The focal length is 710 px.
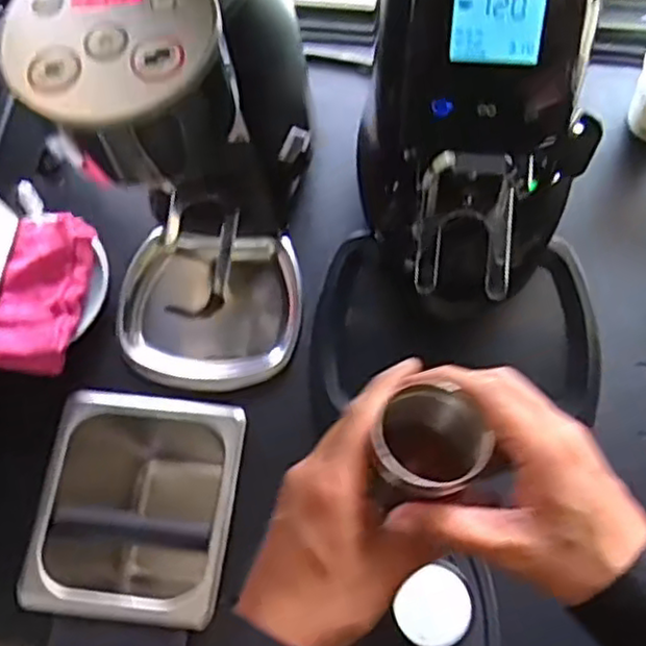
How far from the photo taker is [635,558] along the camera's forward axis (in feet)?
1.07

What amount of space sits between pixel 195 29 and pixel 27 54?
92mm

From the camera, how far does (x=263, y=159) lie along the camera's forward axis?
0.59 meters

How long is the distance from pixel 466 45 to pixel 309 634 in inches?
12.35

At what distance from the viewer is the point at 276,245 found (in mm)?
652

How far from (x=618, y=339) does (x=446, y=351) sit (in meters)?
0.15

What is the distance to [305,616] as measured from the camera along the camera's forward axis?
0.35 metres

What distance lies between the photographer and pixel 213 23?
0.40 meters

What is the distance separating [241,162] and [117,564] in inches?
16.34

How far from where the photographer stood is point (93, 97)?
1.286 ft

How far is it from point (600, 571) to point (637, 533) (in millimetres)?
27

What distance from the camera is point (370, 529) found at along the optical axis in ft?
1.15

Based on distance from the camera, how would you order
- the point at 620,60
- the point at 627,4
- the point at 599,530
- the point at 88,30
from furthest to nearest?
1. the point at 627,4
2. the point at 620,60
3. the point at 88,30
4. the point at 599,530

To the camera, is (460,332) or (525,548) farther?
(460,332)

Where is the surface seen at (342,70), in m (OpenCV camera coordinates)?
(0.020, -0.254, 0.732)

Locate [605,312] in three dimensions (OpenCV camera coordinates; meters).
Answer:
(0.249, -0.009, 0.618)

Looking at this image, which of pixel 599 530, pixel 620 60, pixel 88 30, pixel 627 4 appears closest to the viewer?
pixel 599 530

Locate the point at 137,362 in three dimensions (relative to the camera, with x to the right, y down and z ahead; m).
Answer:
(-0.160, 0.034, 0.626)

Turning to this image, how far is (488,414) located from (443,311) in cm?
29.6

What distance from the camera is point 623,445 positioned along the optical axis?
603 millimetres

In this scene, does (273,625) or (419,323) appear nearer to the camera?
(273,625)

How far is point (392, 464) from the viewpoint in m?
0.35
